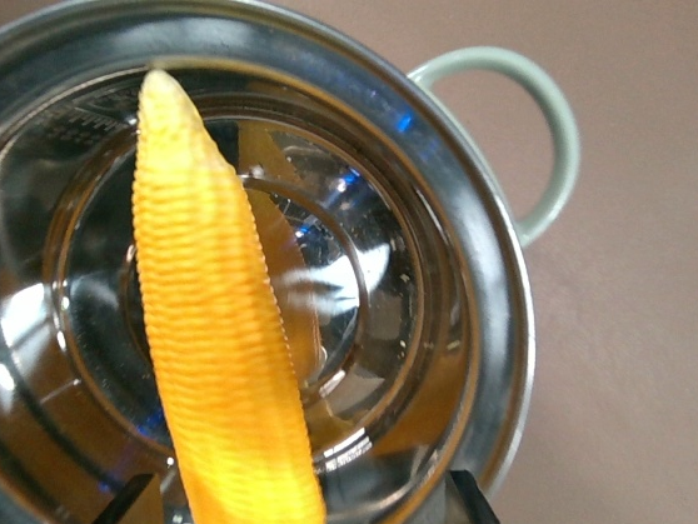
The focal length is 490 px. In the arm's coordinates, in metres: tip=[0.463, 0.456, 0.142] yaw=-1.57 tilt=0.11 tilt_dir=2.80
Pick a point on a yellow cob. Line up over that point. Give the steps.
Yellow cob: pixel (224, 363)
Spot straight below the gripper: (312, 430)
Offset right in the image ≈ -0.032 m
Offset up in the image ≈ 0.031 m
Image right, in the arm's axes = (cos(yaw), sin(yaw)) = (cos(-1.57), sin(-1.57)) = (0.001, -1.000)
Image up, in the arm's axes = (-sin(yaw), cos(yaw)) = (1.000, 0.001)
Move = offset right × image right + offset up × image up = -0.032 × (0.001, -1.000) + 0.031 × (1.000, 0.001) = (0.031, 0.032) m
Goal = tip + move = (0.463, 0.456) + (0.031, 0.032) = (0.494, 0.488) m
Length of the move = √(0.031² + 0.032²) = 0.045 m
Lined up already (within 0.02 m)? 0.045 ≥ 0.02, so no
